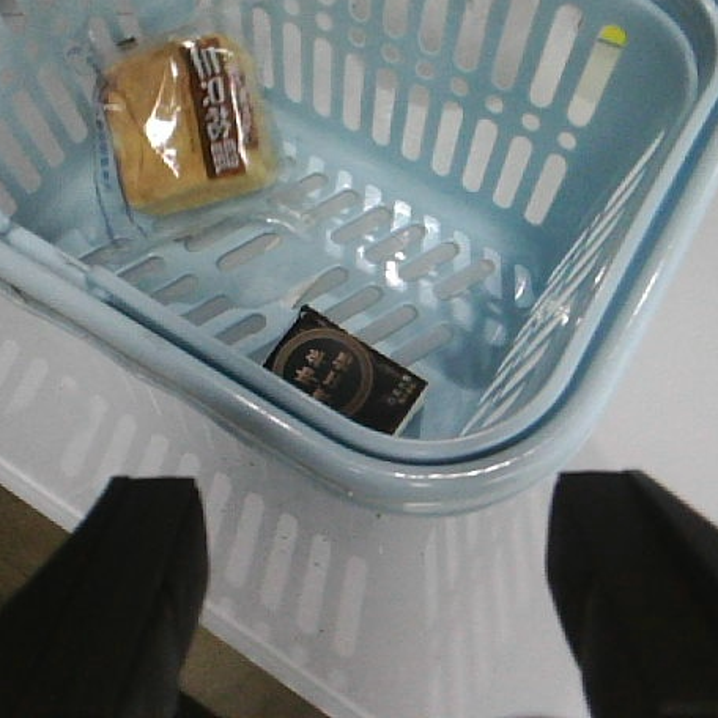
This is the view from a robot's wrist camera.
### If the image were flipped top to bottom before planning, on which side, left or right, would the bread at (181, 99) appear?
A: right
B: left
B

### Where should a robot be, left or right of the bread at (181, 99), to push it away from the side edge of the picture it's nearest?
A: left
B: right
A

